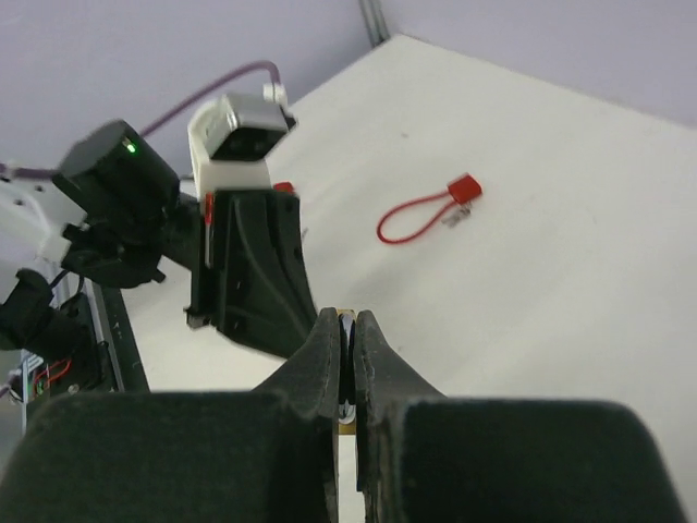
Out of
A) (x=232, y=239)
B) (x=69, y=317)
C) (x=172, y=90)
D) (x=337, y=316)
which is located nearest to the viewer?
(x=337, y=316)

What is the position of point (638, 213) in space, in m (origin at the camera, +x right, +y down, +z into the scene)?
(0.307, -0.057, 0.452)

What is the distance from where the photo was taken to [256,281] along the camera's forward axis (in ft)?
0.887

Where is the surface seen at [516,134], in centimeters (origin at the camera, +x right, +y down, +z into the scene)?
(22.6, -18.2, 58.4)

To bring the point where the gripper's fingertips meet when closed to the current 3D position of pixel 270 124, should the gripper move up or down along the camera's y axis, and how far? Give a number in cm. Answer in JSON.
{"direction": "up", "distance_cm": 10.6}

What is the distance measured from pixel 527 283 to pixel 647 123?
27.7cm

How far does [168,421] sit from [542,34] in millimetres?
707

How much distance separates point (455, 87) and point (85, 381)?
27.45 inches

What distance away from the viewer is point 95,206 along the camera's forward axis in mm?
295

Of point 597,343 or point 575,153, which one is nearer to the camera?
point 597,343

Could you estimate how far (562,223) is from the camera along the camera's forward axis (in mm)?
474

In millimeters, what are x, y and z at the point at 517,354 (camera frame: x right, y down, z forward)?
(157, 84, 403)

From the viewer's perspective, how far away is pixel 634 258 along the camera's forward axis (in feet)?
1.388

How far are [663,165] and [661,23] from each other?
151 millimetres

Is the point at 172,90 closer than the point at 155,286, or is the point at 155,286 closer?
the point at 155,286

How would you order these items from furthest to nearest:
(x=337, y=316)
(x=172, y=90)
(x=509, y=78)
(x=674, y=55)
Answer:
(x=172, y=90) > (x=509, y=78) > (x=674, y=55) > (x=337, y=316)

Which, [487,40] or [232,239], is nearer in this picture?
[232,239]

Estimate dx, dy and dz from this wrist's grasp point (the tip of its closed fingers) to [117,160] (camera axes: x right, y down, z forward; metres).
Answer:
(-0.156, -0.089, 0.132)

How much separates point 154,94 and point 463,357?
2.285 ft

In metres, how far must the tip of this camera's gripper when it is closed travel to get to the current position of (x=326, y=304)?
0.366

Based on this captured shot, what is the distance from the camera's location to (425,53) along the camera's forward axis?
791mm

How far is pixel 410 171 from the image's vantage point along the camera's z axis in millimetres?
607

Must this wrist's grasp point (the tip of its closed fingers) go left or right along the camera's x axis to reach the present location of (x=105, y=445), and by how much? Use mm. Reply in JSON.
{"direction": "left", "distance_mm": 18}

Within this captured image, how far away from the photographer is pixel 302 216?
0.624m

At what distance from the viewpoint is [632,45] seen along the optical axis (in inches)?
19.56

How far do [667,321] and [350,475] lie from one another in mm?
391

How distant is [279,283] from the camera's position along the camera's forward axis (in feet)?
0.884
